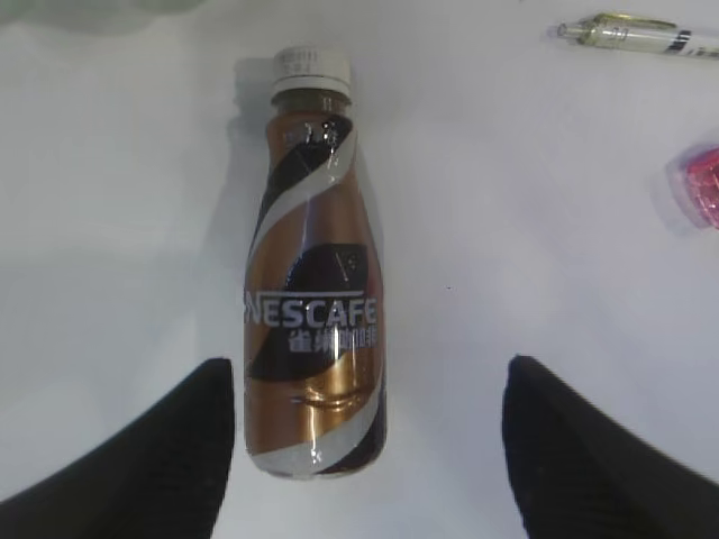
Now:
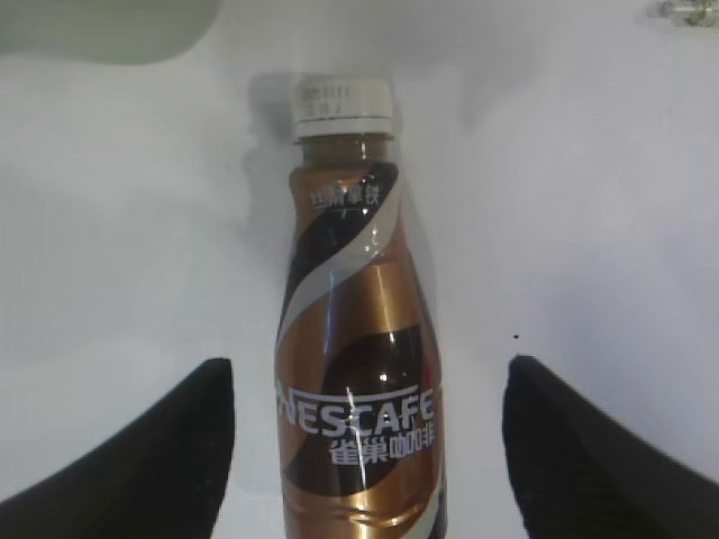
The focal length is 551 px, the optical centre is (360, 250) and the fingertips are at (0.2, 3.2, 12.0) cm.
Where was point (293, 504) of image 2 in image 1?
[254, 398]
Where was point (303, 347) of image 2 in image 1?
[271, 255]
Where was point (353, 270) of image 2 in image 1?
[316, 191]
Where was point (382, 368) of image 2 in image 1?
[335, 272]
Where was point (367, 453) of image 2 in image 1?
[319, 342]
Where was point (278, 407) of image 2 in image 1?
[245, 318]
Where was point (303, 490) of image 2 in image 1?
[264, 380]
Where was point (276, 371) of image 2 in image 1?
[246, 285]
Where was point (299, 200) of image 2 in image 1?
[273, 143]
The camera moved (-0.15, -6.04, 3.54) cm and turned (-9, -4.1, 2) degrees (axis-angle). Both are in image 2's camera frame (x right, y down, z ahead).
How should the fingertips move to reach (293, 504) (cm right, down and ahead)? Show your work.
In image 1: (254, 398)
Lens distortion: small
Corrected for the turn = (254, 398) rotated by (9, 4.1, -2) degrees = (300, 310)
Shift in y = 310 - 504 = -194 px
Pixels from centre = 310 - 250 = 60 px
Depth = (focal length * move down - pixels from centre * move ahead) / shift = (551 * (-6.04) - 60 * 3.54) / (-194) = (-3328.04 - 212.4) / (-194) = -3540.44 / (-194) = 18.2 cm
Right of the camera = (x - centre x) * depth / focal length = (293 - 360) * 18.2 / 551 = -2.2 cm
Down from the camera = (y - centre y) * depth / focal length = (504 - 250) * 18.2 / 551 = 8.4 cm
Offset = (right, down, depth) - fingertips = (-2.2, 8.4, 18.2) - (0.2, 3.2, 12.0) = (-2.4, 5.2, 6.2) cm
Would closing now pinch that exact spot? no
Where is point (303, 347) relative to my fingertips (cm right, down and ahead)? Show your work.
In image 1: (271, 255)
Lens distortion: small
Corrected for the turn = (271, 255) rotated by (9, 4.1, -2) degrees = (309, 171)
Shift in y = 171 - 347 = -176 px
Pixels from centre = 171 - 250 = -79 px
Depth = (focal length * move down - pixels from centre * move ahead) / shift = (551 * (-6.04) - (-79) * 3.54) / (-176) = (-3328.04 - (-279.66)) / (-176) = -3048.38 / (-176) = 17.3 cm
Right of the camera = (x - centre x) * depth / focal length = (303 - 360) * 17.3 / 551 = -1.8 cm
Down from the camera = (y - centre y) * depth / focal length = (347 - 250) * 17.3 / 551 = 3.0 cm
Offset = (right, down, depth) - fingertips = (-1.8, 3.0, 17.3) - (0.2, 3.2, 12.0) = (-2.0, -0.2, 5.3) cm
Would closing now pinch that exact spot? no
